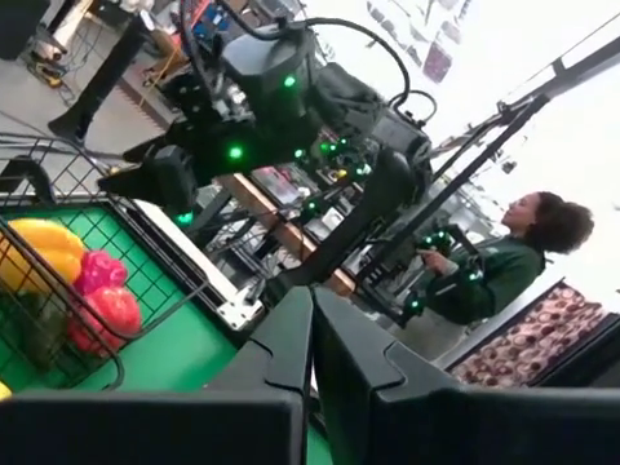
In this image, which is closer: the spot at (395, 173) or the spot at (7, 76)? Answer in a sentence. The nearer to the camera, of the spot at (395, 173) and the spot at (7, 76), is the spot at (395, 173).
What's the camera's distance to the spot at (606, 248), in cm? Answer in a sentence. From where the picture was taken, the spot at (606, 248) is about 404.4 centimetres away.
How far off is the spot at (486, 153) from whoever took this picture, in cm? Answer in a sentence. Measured from the camera, the spot at (486, 153) is 170.0 centimetres away.
Is the spot at (381, 125) less than 30 centimetres out from the lens? Reply YES or NO. NO.
